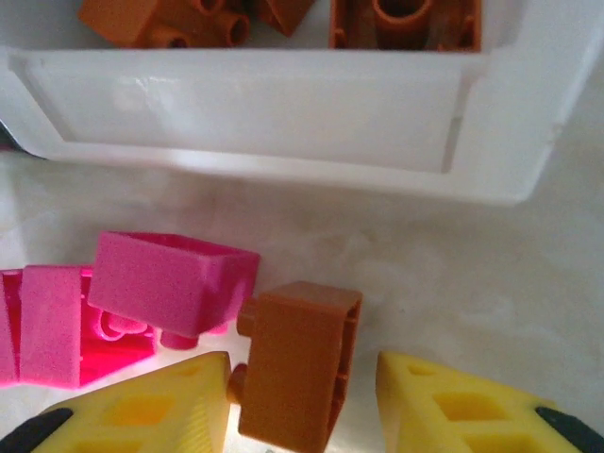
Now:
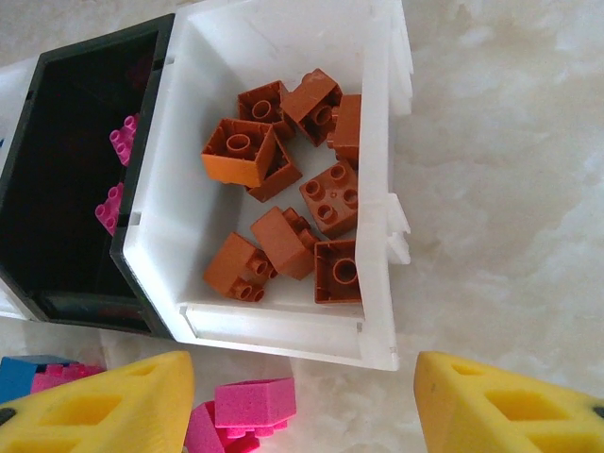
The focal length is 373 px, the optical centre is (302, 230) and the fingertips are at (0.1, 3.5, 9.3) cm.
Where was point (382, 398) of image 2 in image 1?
[438, 272]
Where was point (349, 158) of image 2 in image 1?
out of view
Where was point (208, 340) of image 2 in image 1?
[92, 145]
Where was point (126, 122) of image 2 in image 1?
out of view
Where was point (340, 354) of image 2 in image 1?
[394, 162]
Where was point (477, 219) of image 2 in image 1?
out of view
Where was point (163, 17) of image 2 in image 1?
out of view
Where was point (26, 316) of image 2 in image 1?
out of view
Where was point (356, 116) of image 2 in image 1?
out of view
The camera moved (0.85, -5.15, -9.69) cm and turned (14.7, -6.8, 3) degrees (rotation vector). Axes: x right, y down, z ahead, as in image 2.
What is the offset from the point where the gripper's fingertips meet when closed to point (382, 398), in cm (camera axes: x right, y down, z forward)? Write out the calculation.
Same point in image 1: (438, 272)
Lens distortion: small
Without the rotation = (438, 272) rotated by (-14.7, 6.8, -3) degrees = (507, 370)
Shift in x = 507 - 382 = 125 px
Pixels from centre = 507 - 302 = 205 px
Depth = (focal length · move right - pixels from centre · move ahead) / shift = (373 · 0.85 - 205 · (-9.69)) / 125 = (317.05 - (-1986.45)) / 125 = 2303.5 / 125 = 18.4 cm
Right of the camera = (x - centre x) · depth / focal length = (382 - 302) · 18.4 / 373 = 3.9 cm
Down from the camera = (y - centre y) · depth / focal length = (398 - 230) · 18.4 / 373 = 8.3 cm
From the fingertips = (right, down, depth) - fingertips = (3.9, 8.3, 18.4) - (0.1, 3.5, 9.3) = (3.8, 4.8, 9.1) cm
Is that point where the fingertips would close? no
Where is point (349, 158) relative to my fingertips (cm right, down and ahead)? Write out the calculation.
Same point in image 1: out of view, so can't triangulate
Depth by eye ≈ 20.2 cm
Right of the camera = (x - centre x) · depth / focal length = (349 - 302) · 20.2 / 373 = 2.5 cm
Down from the camera = (y - centre y) · depth / focal length = (158 - 230) · 20.2 / 373 = -3.9 cm
From the fingertips = (right, down, depth) - fingertips = (2.5, -3.9, 20.2) - (0.1, 3.5, 9.3) = (2.4, -7.4, 10.9) cm
Is that point where the fingertips would close? no
